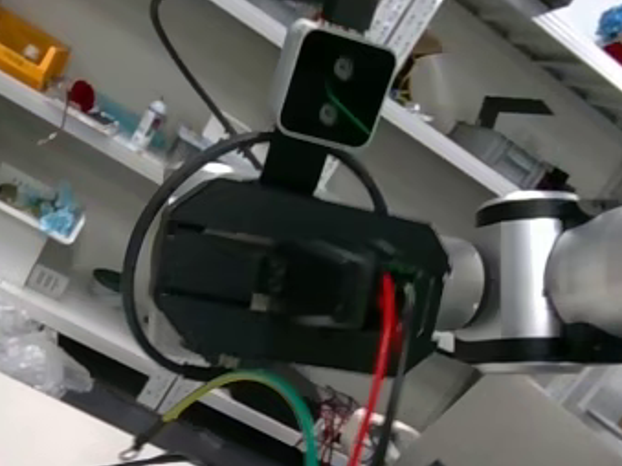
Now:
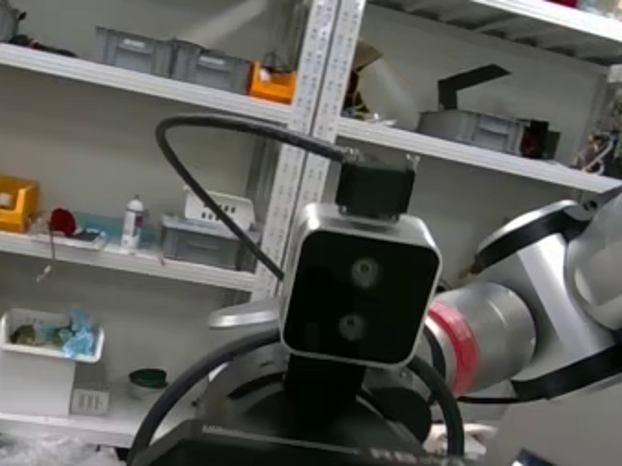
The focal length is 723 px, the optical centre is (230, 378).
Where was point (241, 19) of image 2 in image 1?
out of view
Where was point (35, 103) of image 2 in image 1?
out of view
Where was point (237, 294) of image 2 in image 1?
hidden
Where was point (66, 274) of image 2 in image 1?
[68, 149]
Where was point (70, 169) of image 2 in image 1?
[106, 47]
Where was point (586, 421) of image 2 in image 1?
[502, 453]
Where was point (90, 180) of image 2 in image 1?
[123, 66]
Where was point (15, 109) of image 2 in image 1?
out of view
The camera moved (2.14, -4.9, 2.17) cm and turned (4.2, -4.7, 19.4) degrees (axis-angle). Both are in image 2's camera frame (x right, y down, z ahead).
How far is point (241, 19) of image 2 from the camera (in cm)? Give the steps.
Same point in image 1: out of view, so can't triangulate
Depth ≈ 270.4 cm
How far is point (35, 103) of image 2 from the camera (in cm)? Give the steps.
Same point in image 1: out of view, so can't triangulate
Depth ≈ 267.2 cm
